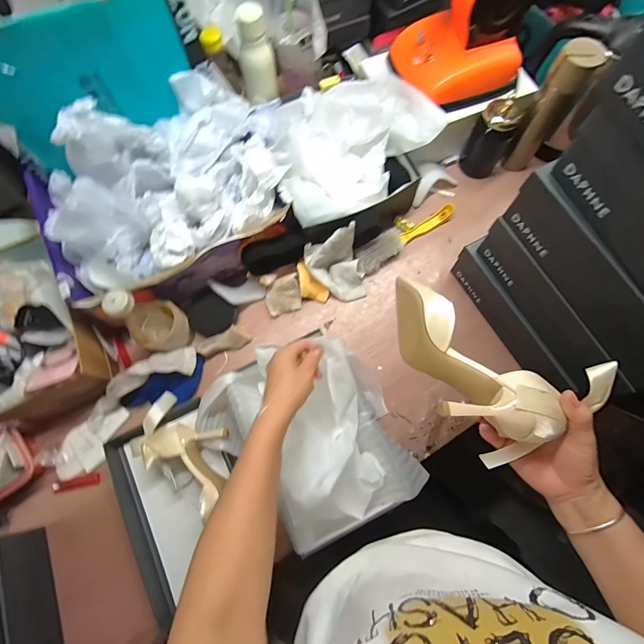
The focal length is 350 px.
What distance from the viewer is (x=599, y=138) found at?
0.362 m

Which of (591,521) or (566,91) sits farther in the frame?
(566,91)

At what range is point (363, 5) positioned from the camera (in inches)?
30.82

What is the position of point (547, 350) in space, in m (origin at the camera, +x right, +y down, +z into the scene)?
(0.367, 0.047, 0.563)

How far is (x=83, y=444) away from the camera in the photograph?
0.631 meters

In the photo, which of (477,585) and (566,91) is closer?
(477,585)

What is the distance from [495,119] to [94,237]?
74.6 cm

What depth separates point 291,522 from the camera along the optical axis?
48.9 centimetres

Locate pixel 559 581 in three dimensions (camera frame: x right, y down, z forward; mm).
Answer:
(400, 437, 569)

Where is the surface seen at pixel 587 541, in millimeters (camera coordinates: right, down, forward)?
(266, 220, 341)

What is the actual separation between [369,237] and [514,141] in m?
0.372

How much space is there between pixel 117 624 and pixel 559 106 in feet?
3.969

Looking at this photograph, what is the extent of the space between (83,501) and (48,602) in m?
0.145

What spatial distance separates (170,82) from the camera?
1.960 feet

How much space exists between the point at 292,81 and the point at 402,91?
0.762 feet

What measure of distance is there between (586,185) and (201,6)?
3.034 ft

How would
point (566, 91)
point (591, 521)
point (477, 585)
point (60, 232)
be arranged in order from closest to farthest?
point (477, 585) < point (591, 521) < point (60, 232) < point (566, 91)

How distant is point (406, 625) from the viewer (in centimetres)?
24.3

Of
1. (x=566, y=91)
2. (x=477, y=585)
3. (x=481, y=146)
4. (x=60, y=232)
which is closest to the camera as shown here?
(x=477, y=585)

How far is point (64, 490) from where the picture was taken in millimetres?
613

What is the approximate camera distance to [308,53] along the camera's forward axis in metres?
0.693

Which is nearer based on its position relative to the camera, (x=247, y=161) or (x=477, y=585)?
(x=477, y=585)

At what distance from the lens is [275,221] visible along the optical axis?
0.604 meters
